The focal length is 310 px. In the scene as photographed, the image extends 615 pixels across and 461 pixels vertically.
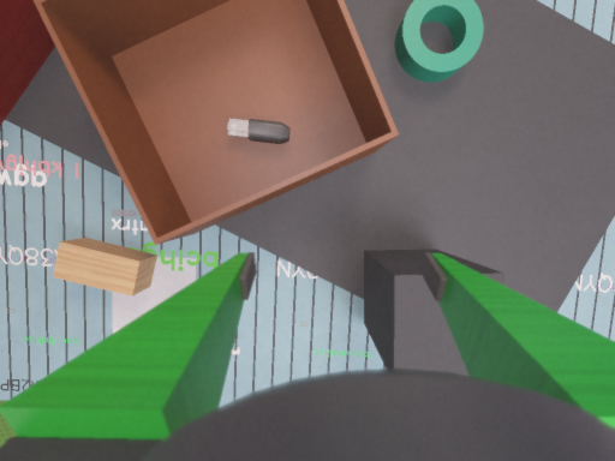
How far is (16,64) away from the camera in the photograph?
8.45 inches

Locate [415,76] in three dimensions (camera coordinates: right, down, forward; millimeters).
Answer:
(80, -115, 230)

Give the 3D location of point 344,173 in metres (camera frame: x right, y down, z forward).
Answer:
(0.028, -0.044, 0.239)

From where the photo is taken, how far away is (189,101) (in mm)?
230

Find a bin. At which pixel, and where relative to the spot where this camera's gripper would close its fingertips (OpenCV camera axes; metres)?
[209,78], offset (-0.084, -0.124, 0.118)

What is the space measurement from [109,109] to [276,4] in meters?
0.139

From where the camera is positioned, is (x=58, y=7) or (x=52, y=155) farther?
(x=52, y=155)

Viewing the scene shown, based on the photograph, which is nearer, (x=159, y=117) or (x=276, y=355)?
(x=159, y=117)

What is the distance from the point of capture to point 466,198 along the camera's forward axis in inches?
9.51

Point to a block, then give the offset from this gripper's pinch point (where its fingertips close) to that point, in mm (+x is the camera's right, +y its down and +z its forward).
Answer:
(410, 311), offset (43, 31, 51)

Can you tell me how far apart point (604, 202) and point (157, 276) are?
358 millimetres

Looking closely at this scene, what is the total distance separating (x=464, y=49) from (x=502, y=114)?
0.194ft

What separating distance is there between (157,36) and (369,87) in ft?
0.539

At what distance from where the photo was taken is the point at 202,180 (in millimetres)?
236

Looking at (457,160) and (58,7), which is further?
(457,160)

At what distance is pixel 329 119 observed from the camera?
232mm

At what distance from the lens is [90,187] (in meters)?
0.240

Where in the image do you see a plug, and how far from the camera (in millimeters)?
(260, 131), 219 millimeters

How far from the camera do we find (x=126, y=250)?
237 millimetres

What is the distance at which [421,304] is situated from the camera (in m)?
0.162
